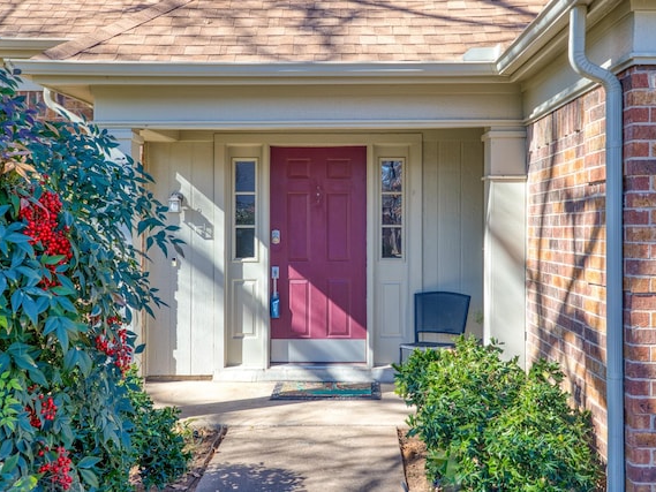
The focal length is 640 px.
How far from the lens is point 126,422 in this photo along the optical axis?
8.39 feet

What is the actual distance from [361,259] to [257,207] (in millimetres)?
1110

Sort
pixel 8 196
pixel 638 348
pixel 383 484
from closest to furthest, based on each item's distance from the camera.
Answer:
1. pixel 8 196
2. pixel 638 348
3. pixel 383 484

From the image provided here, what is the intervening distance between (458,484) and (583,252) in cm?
142

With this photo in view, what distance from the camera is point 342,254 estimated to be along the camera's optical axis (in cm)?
621

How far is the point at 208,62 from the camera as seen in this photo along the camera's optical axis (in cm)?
448

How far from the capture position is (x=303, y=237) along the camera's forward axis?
20.4 ft

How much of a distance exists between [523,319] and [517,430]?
1864 mm

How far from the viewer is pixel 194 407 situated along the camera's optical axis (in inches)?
208

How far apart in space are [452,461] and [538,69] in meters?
2.58

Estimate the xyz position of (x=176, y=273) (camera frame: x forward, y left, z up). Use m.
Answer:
(6.09, 1.44, -0.26)

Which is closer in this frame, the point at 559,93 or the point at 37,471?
the point at 37,471

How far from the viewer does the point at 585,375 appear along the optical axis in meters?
3.50

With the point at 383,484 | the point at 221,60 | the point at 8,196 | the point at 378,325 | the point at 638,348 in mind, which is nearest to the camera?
the point at 8,196

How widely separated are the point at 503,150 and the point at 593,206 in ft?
4.93

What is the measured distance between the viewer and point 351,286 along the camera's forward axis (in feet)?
20.3

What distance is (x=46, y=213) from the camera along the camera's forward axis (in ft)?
6.64

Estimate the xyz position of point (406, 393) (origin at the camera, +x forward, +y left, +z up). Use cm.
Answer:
(391, -47, -89)

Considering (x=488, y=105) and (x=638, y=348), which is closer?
(x=638, y=348)

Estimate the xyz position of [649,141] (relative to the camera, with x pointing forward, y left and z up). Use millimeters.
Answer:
(2922, -1445, 472)

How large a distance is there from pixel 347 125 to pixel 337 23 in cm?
99

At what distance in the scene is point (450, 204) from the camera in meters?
6.12

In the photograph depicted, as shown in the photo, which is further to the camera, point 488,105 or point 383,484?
point 488,105
